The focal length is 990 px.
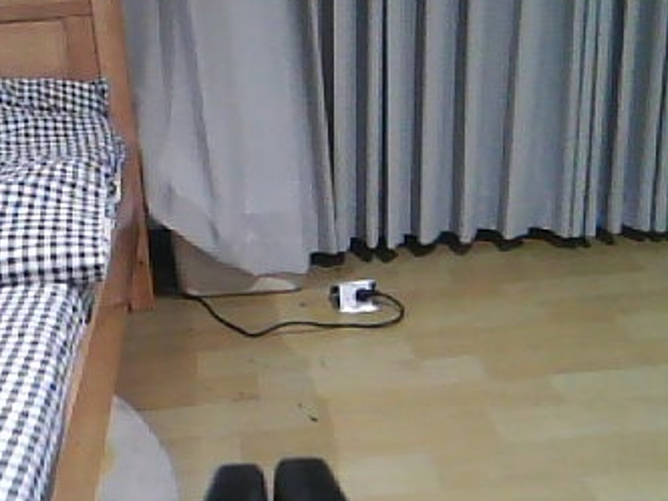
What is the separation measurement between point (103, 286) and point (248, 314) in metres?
0.872

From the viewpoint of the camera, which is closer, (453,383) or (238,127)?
(453,383)

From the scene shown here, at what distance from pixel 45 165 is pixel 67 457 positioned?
653 millimetres

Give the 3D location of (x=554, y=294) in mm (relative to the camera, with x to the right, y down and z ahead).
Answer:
(533, 109, 2471)

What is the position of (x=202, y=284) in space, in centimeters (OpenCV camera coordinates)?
(-33.0, 8.6, 248.8)

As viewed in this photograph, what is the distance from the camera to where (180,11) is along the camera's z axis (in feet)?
7.538

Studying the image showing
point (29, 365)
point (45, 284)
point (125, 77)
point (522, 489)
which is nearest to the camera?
point (29, 365)

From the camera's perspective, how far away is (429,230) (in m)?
2.696

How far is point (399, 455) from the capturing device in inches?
71.63

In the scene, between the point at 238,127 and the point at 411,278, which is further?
the point at 411,278

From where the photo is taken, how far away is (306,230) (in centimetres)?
248.8

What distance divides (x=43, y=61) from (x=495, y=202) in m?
1.238

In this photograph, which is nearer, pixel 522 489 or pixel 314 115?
pixel 522 489

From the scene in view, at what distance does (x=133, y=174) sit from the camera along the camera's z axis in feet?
7.468

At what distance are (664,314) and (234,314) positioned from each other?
993 millimetres

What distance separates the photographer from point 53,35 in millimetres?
2191

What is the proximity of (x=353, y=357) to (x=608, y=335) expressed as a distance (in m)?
0.570

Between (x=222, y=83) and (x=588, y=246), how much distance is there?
1100mm

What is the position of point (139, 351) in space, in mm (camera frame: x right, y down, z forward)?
(-439, 228, 2231)

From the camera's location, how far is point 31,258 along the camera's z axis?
138.6 centimetres

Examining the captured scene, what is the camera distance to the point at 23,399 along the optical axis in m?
1.086

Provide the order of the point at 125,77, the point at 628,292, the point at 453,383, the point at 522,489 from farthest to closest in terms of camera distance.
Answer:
the point at 628,292
the point at 125,77
the point at 453,383
the point at 522,489

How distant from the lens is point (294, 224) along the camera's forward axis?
2.448 meters
